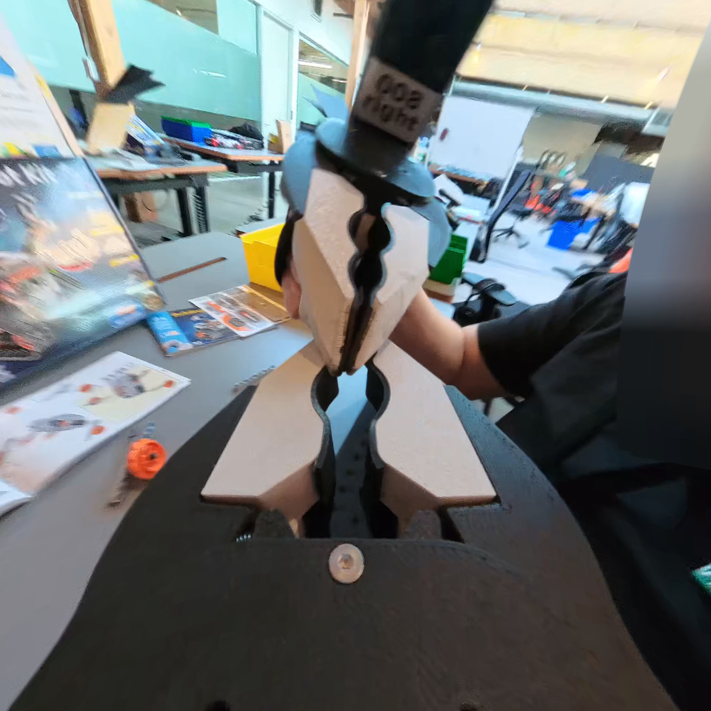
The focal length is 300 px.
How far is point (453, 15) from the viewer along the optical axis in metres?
0.127

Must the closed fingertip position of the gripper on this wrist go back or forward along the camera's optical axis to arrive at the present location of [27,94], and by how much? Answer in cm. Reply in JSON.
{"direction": "forward", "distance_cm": 25.4}

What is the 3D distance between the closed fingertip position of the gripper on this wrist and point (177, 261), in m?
0.729

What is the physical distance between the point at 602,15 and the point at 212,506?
6722mm

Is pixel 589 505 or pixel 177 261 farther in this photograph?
pixel 177 261

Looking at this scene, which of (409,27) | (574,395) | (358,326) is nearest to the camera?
(358,326)

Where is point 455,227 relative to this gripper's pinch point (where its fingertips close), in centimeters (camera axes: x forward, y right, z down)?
(86.3, 34.2, -42.0)

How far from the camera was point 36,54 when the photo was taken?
276.1 cm

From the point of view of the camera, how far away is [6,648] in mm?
198

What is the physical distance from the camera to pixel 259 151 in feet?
8.853

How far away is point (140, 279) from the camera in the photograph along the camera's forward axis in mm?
472

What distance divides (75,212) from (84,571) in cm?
42.6

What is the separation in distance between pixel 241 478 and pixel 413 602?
4.2 cm

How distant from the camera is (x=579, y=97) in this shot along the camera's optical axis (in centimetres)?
499.3

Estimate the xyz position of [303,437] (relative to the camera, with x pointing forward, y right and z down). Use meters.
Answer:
(0.078, -0.013, 0.022)

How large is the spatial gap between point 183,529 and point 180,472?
0.014 m

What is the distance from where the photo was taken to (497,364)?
0.377 meters

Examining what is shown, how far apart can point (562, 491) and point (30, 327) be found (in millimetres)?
576

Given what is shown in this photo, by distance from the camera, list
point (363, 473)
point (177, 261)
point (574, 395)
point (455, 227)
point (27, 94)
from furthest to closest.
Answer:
point (455, 227)
point (177, 261)
point (27, 94)
point (363, 473)
point (574, 395)

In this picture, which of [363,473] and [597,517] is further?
[363,473]

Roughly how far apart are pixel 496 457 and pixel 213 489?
66 millimetres

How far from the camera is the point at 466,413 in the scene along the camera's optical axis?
85 mm

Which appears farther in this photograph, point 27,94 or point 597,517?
point 27,94

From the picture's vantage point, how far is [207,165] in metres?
2.027

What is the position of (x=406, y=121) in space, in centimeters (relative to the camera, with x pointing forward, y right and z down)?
(16.9, 2.9, -13.3)

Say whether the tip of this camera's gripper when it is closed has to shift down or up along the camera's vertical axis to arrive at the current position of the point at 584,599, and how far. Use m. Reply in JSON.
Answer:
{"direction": "down", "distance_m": 0.054}

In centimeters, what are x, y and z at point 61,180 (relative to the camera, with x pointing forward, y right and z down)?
(38.5, -37.9, -22.5)
